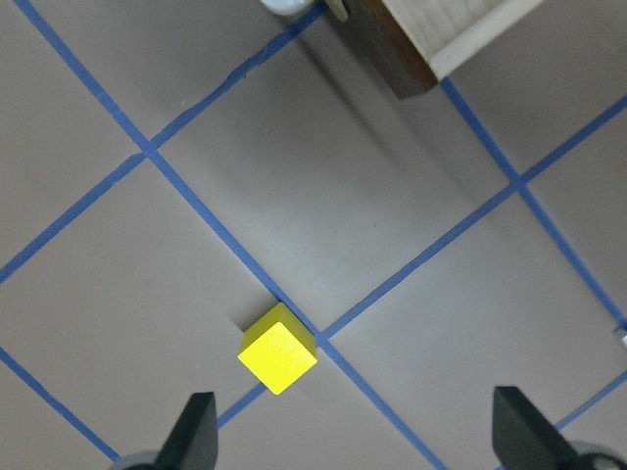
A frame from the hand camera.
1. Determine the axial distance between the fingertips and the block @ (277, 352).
Something like 22.4cm.
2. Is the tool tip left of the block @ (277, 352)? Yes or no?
no
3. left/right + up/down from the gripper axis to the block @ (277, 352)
Move the gripper 4.7cm left and 6.7cm down.
